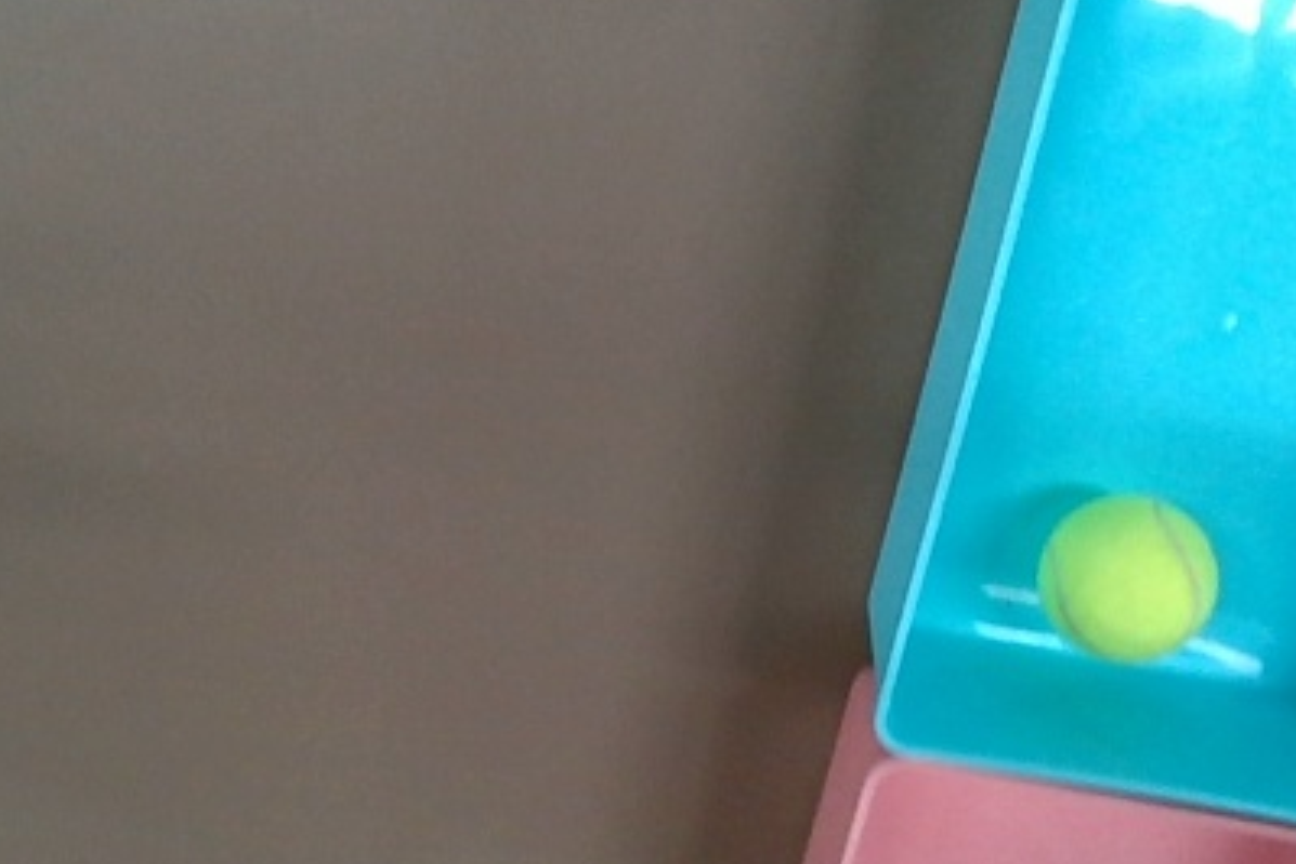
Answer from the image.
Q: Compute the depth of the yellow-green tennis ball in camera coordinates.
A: 47.7 centimeters
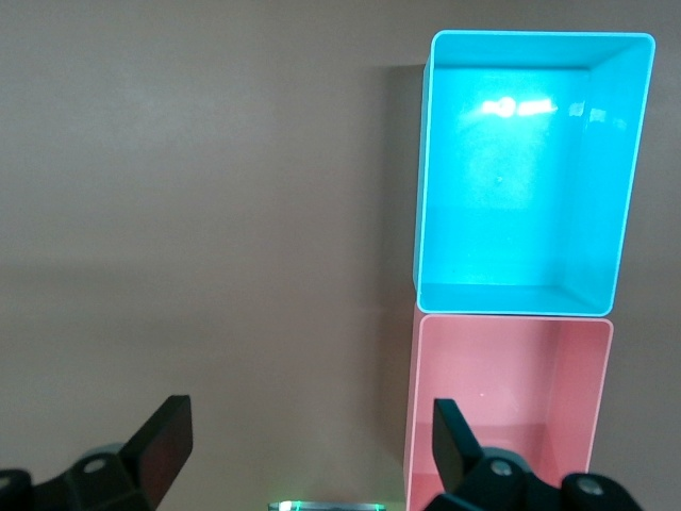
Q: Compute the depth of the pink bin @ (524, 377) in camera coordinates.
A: 62.6 centimeters
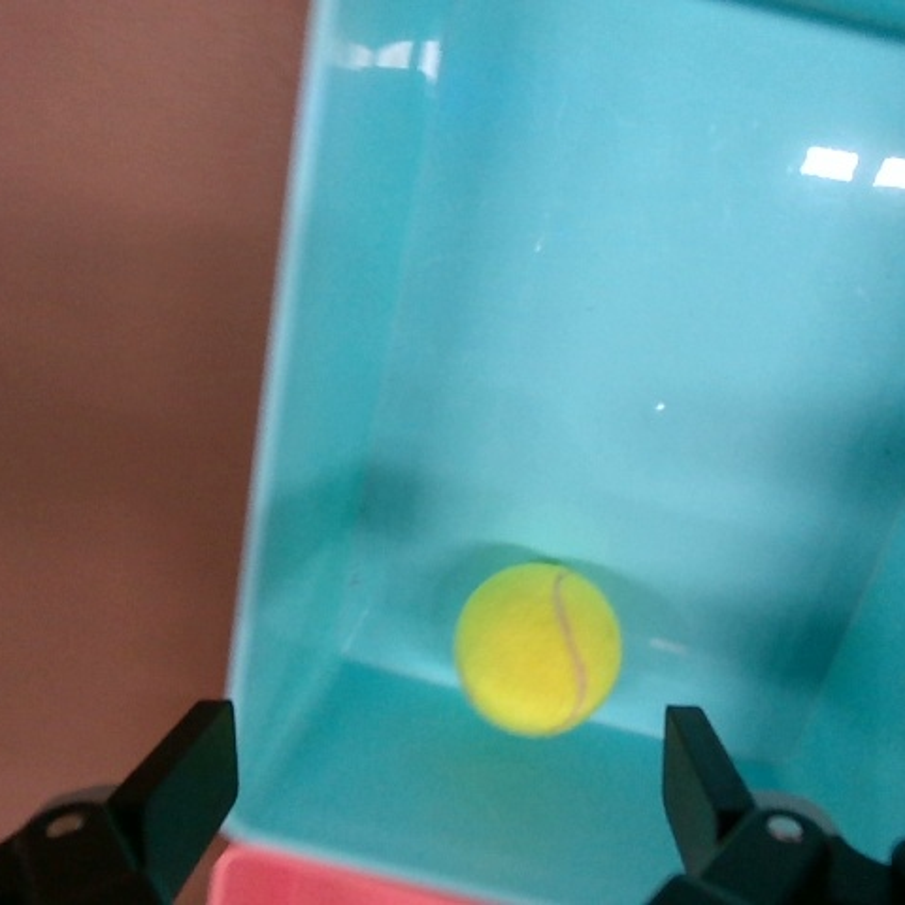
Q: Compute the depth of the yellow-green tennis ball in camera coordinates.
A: 27.0 centimeters
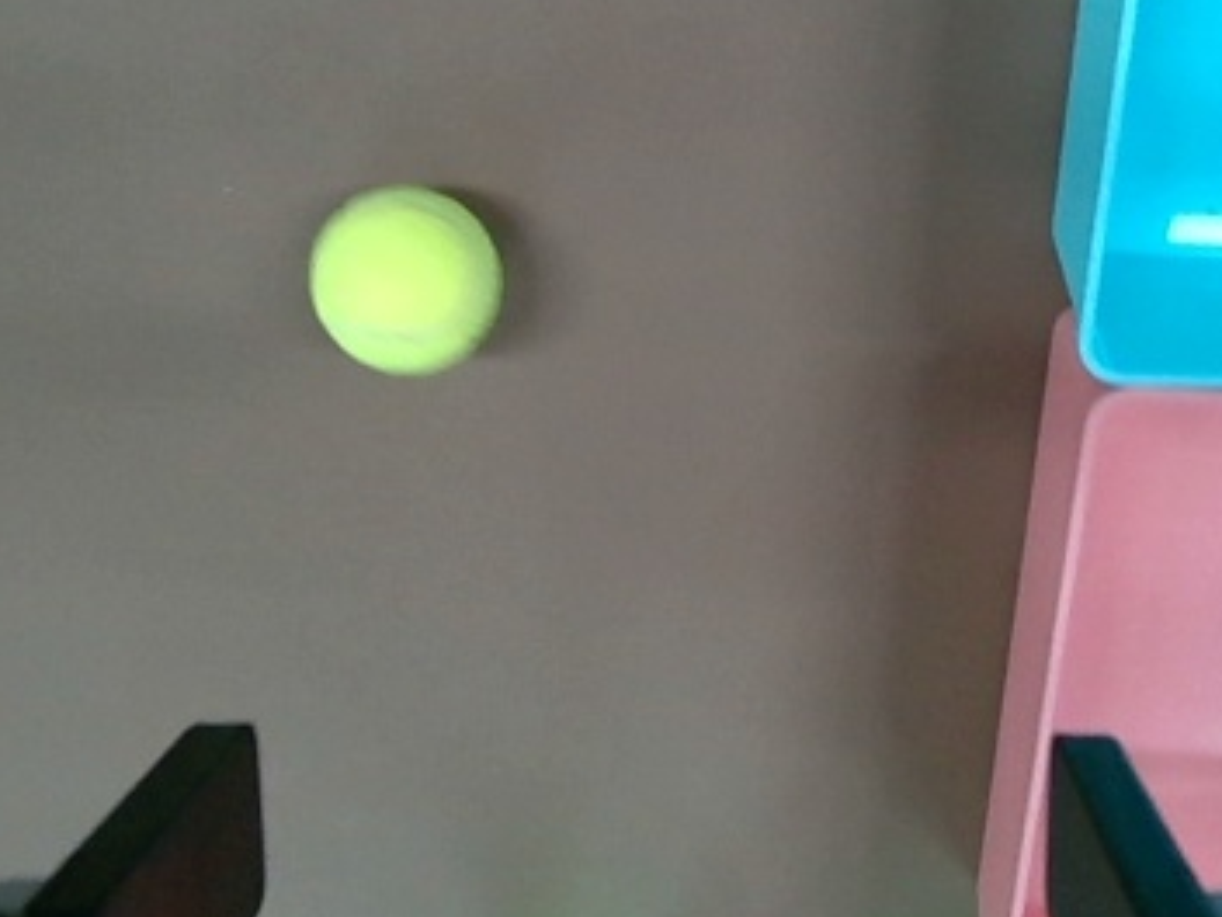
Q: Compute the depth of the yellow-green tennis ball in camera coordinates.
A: 47.2 centimeters
